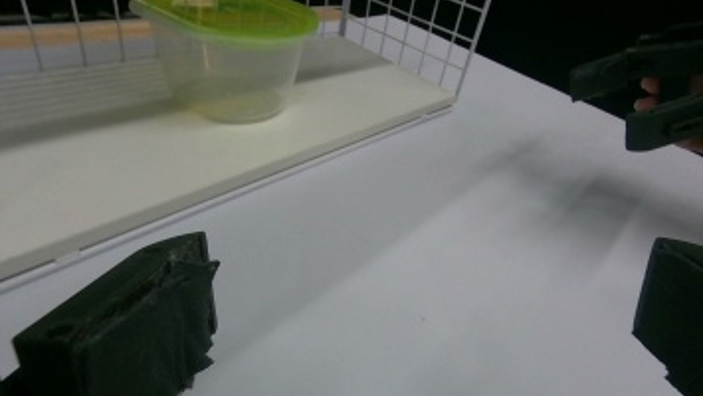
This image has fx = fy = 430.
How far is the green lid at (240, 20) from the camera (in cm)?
26.4
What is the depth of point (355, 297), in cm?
21.3
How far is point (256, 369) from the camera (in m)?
0.173
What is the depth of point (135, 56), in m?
0.321
